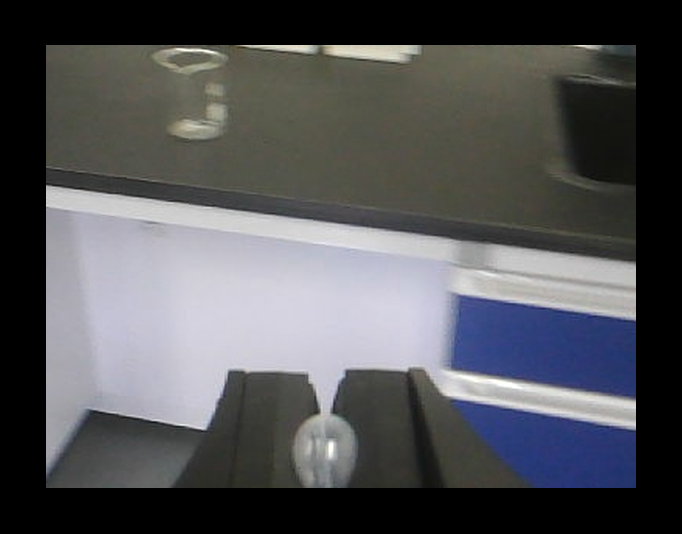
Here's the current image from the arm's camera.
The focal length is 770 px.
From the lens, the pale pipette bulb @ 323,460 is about 98 millimeters away.
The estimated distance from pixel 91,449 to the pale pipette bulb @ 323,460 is 1455 millimeters.
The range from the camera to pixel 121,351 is 1413 millimeters.
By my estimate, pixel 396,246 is 822 millimeters from the camera.
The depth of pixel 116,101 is 1019 millimeters.
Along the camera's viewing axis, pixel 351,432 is 104 millimeters out.
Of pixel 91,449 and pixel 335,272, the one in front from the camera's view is pixel 335,272.
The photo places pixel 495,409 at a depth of 913 millimeters.
